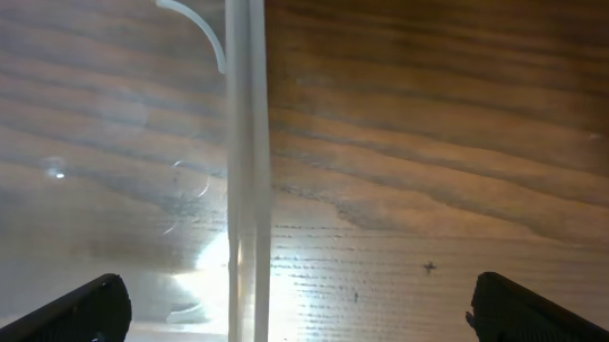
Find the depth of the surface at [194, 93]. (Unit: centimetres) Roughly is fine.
The surface at [194, 93] sits about 16 centimetres away.
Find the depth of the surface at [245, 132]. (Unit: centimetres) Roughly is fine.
The surface at [245, 132] sits about 16 centimetres away.
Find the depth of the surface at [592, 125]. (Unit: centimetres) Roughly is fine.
The surface at [592, 125] sits about 17 centimetres away.
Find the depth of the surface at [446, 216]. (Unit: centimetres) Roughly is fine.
The surface at [446, 216] sits about 17 centimetres away.
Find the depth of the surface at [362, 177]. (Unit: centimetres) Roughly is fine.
The surface at [362, 177] sits about 17 centimetres away.
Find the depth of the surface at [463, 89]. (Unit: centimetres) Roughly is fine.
The surface at [463, 89] sits about 16 centimetres away.
